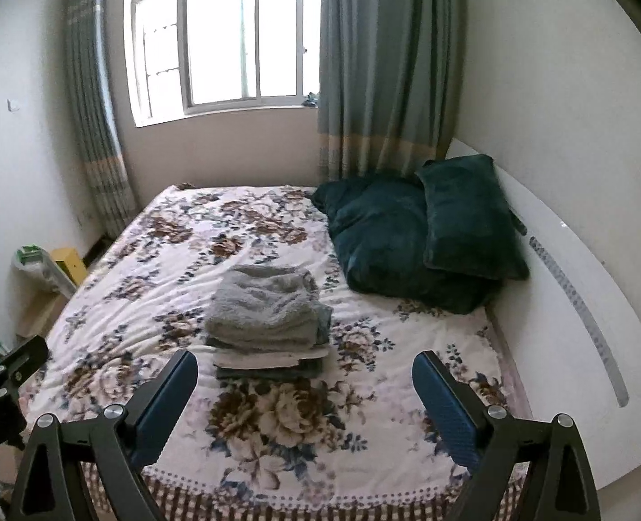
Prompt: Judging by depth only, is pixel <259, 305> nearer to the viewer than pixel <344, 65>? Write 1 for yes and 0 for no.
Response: 1

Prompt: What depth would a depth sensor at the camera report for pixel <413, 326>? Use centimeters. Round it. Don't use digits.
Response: Eighty-eight centimetres

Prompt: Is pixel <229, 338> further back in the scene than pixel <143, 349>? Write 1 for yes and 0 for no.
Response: 0

